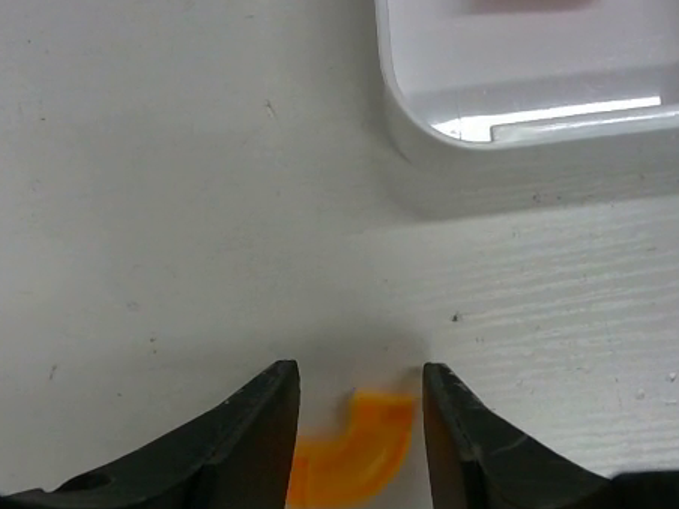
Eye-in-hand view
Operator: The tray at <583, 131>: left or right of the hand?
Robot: Right.
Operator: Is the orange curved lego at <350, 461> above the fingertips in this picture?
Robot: No.
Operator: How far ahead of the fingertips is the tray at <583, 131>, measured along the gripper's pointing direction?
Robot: 1.1 cm.
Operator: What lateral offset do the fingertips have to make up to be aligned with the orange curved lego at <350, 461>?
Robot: 0.5 cm to the left.
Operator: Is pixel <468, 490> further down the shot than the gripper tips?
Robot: Yes.
